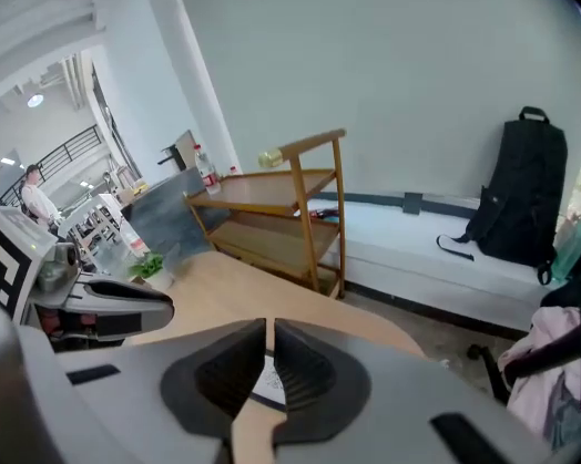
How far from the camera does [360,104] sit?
54.6 cm

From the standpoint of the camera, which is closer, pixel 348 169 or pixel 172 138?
pixel 348 169

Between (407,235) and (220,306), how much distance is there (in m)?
0.75

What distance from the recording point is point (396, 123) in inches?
20.66

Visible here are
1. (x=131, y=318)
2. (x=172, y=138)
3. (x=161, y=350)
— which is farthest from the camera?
(x=172, y=138)

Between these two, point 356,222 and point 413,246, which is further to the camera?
point 356,222

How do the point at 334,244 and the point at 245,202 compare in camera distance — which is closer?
the point at 245,202

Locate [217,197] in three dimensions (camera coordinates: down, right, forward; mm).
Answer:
(-142, -292, 635)

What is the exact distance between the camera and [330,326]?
1.220 ft

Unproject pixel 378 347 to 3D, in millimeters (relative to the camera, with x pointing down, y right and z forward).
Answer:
(54, 43, 67)

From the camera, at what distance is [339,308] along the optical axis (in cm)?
40.3

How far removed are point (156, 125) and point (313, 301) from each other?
1676mm

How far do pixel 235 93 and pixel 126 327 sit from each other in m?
1.09

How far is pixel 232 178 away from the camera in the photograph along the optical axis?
0.89m

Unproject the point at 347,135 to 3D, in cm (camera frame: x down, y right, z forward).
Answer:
(-40.3, 24.6, 64.8)

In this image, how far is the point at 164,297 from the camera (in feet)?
0.50

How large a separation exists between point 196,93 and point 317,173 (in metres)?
0.86

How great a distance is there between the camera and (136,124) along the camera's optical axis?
1.22 m

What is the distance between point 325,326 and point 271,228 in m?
0.54

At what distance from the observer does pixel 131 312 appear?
0.10 metres

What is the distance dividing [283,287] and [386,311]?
26.06 inches

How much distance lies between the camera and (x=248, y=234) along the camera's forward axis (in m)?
0.83

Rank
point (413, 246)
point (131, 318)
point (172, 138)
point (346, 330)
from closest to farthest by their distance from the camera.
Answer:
point (131, 318) → point (346, 330) → point (413, 246) → point (172, 138)
